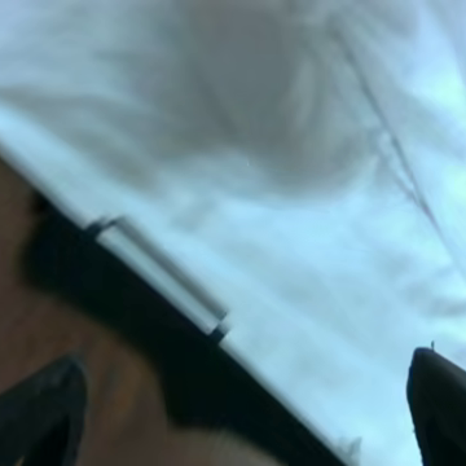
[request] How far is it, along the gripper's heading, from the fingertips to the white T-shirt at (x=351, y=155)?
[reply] 13.3 cm
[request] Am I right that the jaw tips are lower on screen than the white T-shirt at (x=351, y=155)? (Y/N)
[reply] Y
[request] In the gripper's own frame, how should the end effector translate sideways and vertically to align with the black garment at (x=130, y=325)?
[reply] Left: 6.6 cm; down: 7.9 cm
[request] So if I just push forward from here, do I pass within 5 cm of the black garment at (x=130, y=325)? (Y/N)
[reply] N
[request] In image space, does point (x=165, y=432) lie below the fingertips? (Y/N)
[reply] Y
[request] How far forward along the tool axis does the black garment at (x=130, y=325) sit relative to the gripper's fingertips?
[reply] 12.5 cm
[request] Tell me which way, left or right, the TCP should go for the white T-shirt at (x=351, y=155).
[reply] Right
